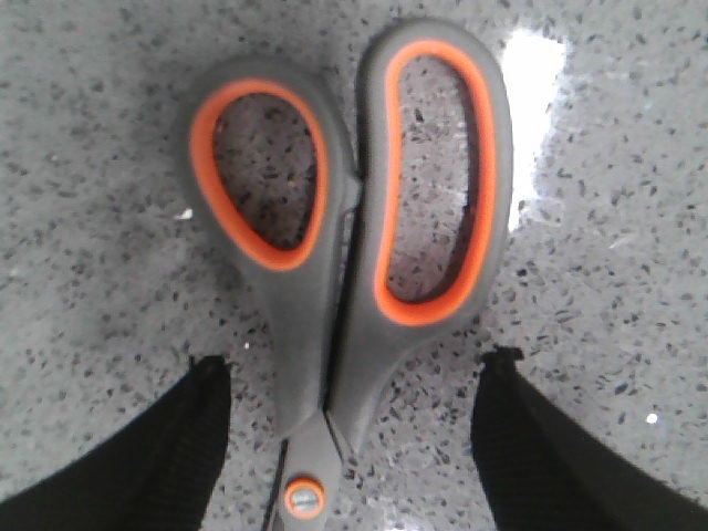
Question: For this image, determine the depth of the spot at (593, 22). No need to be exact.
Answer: 12 centimetres.

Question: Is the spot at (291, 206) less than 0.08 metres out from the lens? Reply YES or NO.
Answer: NO.

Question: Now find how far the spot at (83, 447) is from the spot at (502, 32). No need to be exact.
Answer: 15 centimetres.

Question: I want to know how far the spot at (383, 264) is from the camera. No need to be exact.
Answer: 13 centimetres.

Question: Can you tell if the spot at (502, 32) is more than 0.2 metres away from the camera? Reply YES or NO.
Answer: NO.

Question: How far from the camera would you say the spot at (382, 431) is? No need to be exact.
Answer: 15 centimetres.

